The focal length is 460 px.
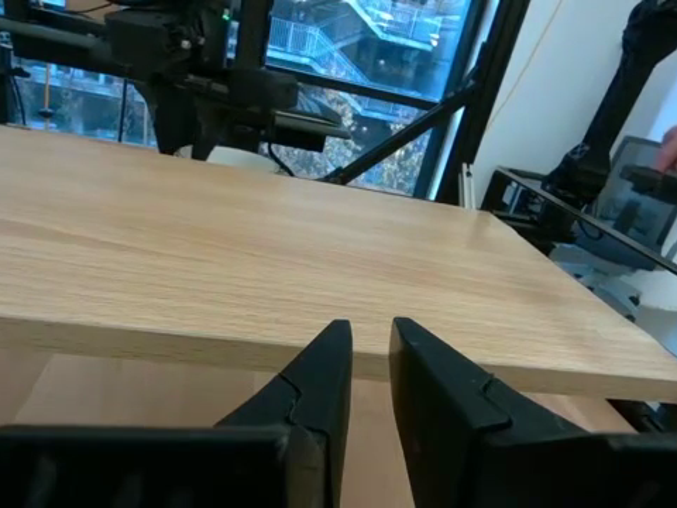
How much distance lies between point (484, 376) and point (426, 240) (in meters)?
0.196

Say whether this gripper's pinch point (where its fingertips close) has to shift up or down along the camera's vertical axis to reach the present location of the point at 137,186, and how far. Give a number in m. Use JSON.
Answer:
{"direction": "up", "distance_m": 0.055}

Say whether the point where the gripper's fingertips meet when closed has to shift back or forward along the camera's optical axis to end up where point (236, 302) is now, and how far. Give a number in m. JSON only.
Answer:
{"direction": "forward", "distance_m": 0.049}

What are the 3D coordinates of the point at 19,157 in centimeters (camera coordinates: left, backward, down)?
(16.5, -23.1, -5.0)

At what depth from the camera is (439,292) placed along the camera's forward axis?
0.669 feet

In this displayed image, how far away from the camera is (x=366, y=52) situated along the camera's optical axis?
8.870 feet

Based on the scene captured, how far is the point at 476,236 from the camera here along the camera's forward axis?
0.963ft

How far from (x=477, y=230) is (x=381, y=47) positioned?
2688 mm

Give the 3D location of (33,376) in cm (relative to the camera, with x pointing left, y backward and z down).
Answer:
(19.8, -28.8, 7.9)

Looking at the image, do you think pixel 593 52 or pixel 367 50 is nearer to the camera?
pixel 367 50

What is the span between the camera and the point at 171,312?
0.144 metres

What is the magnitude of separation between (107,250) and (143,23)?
262 mm

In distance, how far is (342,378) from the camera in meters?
0.072

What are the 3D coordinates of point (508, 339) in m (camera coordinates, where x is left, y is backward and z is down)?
(-0.066, -0.178, 0.033)

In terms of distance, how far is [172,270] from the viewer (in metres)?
0.168

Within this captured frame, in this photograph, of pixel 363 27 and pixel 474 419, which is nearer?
pixel 474 419

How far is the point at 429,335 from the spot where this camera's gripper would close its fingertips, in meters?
0.019

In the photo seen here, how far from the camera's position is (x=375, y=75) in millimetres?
2765

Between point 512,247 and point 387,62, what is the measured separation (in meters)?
2.719

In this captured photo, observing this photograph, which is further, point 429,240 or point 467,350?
point 429,240

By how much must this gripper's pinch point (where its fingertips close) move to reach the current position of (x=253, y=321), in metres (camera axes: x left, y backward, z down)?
(0.036, -0.041, 0.002)

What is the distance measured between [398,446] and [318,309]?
0.189m

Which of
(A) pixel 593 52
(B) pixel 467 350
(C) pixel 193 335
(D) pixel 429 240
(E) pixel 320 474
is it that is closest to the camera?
(E) pixel 320 474

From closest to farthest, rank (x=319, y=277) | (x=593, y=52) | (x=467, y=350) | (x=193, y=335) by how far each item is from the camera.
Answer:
(x=193, y=335)
(x=467, y=350)
(x=319, y=277)
(x=593, y=52)

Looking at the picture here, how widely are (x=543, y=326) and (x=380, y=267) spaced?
0.075 metres

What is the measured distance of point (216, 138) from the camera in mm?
423

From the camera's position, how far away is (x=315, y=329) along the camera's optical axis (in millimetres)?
154
